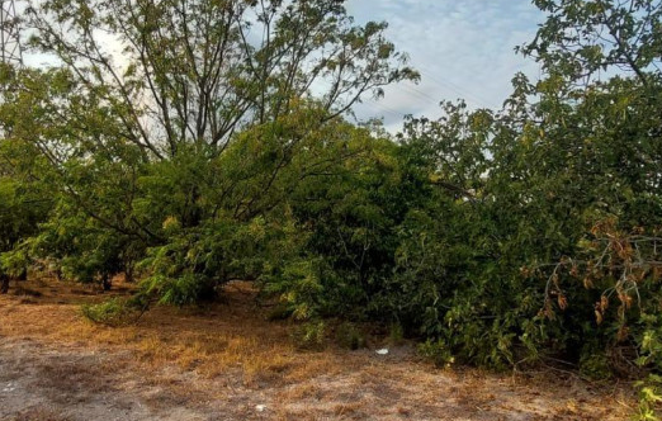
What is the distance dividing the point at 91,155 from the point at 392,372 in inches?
191

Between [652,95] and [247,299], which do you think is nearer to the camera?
[652,95]

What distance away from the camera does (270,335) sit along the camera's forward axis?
7.56 metres

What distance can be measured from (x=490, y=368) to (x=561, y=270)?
3.97ft

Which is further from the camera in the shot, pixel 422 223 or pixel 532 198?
pixel 422 223

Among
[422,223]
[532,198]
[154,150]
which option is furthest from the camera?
[154,150]

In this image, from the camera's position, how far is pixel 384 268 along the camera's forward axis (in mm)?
7753

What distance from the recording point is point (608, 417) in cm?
489

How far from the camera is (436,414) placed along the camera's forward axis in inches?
191

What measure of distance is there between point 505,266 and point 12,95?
628 centimetres

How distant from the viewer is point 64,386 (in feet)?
16.6

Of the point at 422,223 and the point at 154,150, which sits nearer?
the point at 422,223

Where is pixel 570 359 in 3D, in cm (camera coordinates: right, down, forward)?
(234, 147, 630)

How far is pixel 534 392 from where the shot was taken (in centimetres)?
557

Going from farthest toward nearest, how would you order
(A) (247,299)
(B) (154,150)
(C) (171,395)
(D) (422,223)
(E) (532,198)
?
(A) (247,299) → (B) (154,150) → (D) (422,223) → (E) (532,198) → (C) (171,395)

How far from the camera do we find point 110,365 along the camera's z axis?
578 centimetres

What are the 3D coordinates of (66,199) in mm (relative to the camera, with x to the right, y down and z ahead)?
(-3403, -140, 7237)

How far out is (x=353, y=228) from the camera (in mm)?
7978

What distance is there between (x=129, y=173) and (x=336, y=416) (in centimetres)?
469

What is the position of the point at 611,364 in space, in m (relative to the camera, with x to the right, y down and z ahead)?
(2.54, 1.41, 5.85)

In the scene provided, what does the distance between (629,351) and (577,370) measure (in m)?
0.52

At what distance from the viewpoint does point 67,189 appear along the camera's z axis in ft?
23.4

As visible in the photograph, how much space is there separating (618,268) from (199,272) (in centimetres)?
495
